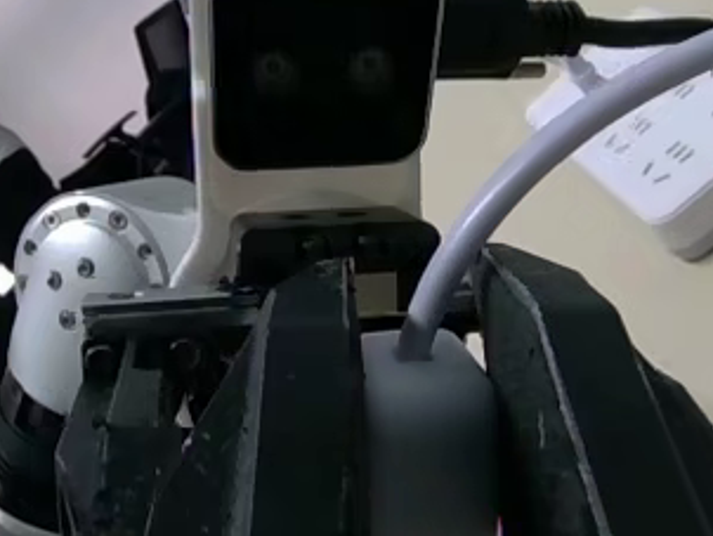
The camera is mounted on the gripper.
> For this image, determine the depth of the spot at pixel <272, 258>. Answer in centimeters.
16.8
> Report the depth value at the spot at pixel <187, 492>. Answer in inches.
2.7
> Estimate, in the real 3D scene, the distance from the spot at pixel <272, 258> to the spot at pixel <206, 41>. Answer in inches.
1.6
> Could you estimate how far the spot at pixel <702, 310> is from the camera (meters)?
0.364
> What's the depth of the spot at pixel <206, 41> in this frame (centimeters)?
15.6
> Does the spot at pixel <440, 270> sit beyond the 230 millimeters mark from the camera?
No.
